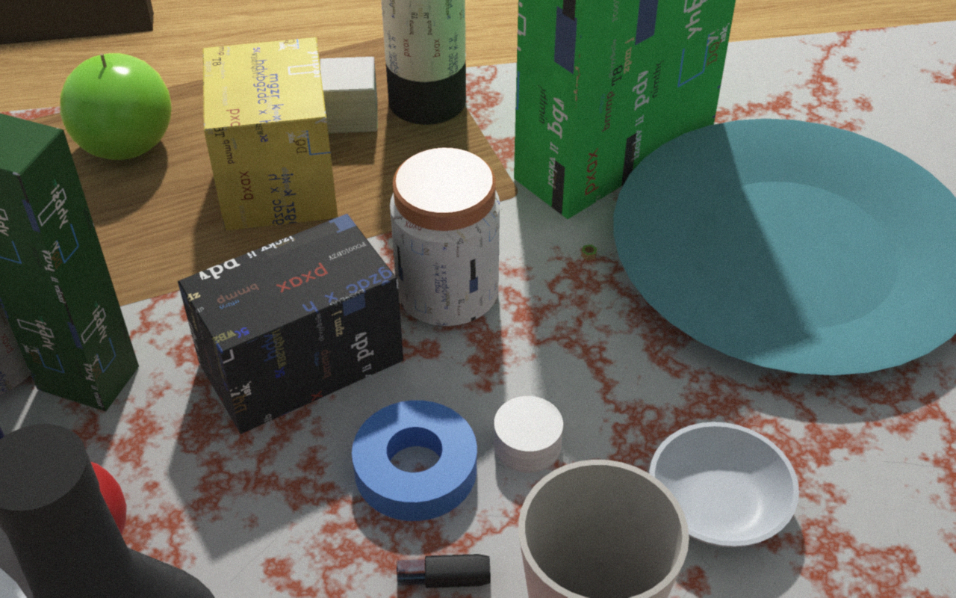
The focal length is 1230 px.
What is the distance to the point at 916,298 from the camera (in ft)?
2.592

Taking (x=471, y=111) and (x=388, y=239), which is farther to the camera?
(x=471, y=111)

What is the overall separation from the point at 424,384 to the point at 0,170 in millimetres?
277

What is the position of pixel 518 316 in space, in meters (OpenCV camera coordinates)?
(0.026, 0.011, 0.793)

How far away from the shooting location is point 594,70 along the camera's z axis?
77.3cm

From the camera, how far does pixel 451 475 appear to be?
2.253 ft

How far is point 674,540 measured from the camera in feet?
1.866

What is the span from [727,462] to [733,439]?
0.013 meters

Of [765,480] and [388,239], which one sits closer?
[765,480]

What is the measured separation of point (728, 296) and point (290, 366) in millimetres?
288

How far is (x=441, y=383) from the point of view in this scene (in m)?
0.756

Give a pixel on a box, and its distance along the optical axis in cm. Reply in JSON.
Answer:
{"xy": [268, 133], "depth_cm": 79.2}

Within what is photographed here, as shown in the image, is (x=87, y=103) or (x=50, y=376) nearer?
(x=50, y=376)

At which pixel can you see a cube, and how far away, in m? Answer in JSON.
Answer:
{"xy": [349, 94], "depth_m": 0.893}

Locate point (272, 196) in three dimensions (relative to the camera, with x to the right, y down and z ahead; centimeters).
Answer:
(-13.9, -6.9, 83.2)

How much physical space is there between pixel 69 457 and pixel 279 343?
344 mm

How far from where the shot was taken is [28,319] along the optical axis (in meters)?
0.697

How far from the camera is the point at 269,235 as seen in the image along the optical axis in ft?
2.771

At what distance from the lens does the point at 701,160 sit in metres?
0.878
